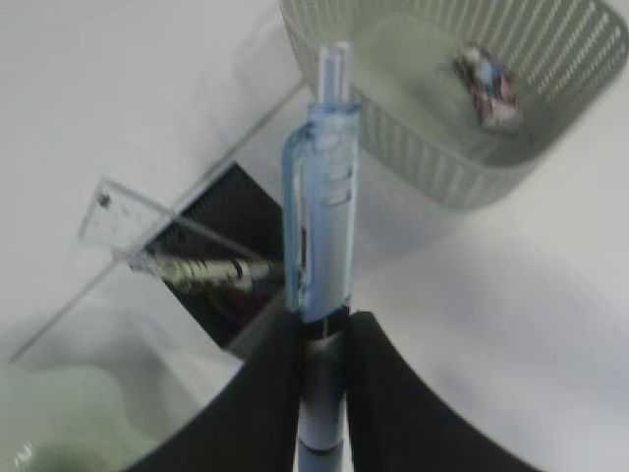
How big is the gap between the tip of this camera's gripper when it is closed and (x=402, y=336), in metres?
0.23

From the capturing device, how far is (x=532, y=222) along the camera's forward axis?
0.36 metres

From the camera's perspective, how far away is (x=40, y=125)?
0.43 metres

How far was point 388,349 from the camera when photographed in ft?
0.32

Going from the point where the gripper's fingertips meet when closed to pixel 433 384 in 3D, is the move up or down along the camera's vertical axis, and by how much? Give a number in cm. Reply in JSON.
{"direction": "down", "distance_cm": 7.7}

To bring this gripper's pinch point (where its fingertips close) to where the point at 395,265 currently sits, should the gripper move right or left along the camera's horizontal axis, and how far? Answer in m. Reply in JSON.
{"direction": "right", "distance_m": 0.056}

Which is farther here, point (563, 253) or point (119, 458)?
point (563, 253)

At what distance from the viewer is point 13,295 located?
0.37 meters

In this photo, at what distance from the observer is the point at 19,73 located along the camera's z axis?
1.476 ft

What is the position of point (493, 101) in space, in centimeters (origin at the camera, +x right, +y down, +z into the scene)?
(13.7, -9.1, 37.5)

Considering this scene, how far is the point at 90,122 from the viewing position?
1.391 ft

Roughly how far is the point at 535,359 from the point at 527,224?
0.315 ft

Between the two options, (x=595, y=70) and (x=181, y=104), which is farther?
(x=181, y=104)

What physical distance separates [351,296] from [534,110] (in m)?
0.20

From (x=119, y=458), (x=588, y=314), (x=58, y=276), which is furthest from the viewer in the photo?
(x=58, y=276)

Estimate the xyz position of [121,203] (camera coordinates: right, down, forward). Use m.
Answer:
(-0.092, -0.008, 0.230)

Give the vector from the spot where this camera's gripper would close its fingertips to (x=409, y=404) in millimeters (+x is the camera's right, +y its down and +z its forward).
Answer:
(13, -2, -42)

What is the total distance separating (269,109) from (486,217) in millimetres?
198

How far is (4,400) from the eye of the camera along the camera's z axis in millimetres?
303

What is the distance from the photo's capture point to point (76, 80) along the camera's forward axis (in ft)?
1.45

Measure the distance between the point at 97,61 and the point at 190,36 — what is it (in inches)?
3.44

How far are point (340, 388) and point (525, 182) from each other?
0.31 meters

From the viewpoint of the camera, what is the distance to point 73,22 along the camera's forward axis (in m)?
0.47

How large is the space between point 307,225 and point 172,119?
0.35 m

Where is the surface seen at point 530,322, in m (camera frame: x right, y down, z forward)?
(0.145, 0.069, 0.330)

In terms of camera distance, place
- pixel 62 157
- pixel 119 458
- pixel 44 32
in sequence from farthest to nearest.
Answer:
1. pixel 44 32
2. pixel 62 157
3. pixel 119 458

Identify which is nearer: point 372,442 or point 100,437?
point 372,442
